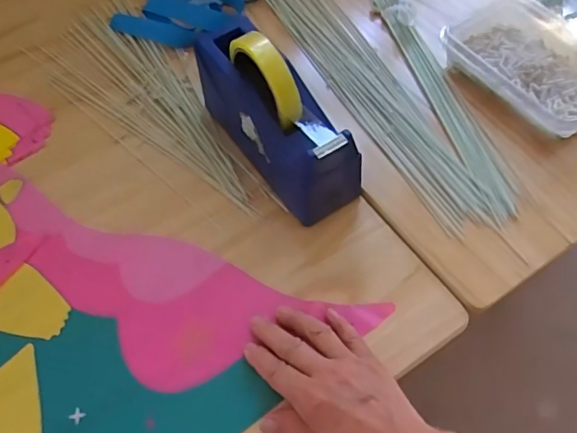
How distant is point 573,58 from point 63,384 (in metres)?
0.599

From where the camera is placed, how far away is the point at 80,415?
1.404 ft

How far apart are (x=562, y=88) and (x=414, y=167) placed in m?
0.178

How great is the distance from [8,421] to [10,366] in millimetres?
49

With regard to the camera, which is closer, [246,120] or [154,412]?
[154,412]

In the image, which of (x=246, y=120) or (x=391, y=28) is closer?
(x=246, y=120)

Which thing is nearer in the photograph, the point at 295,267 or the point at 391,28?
the point at 295,267

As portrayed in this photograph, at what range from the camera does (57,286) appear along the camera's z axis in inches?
19.06

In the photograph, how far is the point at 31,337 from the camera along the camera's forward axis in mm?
464

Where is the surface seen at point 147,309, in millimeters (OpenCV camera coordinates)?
(-130, 86, 472)

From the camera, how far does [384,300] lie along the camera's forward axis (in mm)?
465

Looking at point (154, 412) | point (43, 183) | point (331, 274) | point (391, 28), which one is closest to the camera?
point (154, 412)

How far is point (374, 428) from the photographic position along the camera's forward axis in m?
0.353

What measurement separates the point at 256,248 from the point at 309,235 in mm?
53

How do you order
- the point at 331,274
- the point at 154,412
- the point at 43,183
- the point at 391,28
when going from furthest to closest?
the point at 391,28 > the point at 43,183 > the point at 331,274 > the point at 154,412

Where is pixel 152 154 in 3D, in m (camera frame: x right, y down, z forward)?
(-0.148, -0.068, 0.561)

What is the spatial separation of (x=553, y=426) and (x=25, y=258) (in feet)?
2.801

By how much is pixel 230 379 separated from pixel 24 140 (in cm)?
36.0

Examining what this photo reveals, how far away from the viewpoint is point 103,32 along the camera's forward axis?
2.127ft

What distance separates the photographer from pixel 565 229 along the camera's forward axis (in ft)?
1.587

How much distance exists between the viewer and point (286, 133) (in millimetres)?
479

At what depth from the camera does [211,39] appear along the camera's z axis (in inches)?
20.10

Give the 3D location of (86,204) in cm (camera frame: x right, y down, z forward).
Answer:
(-21.1, -1.2, 53.3)
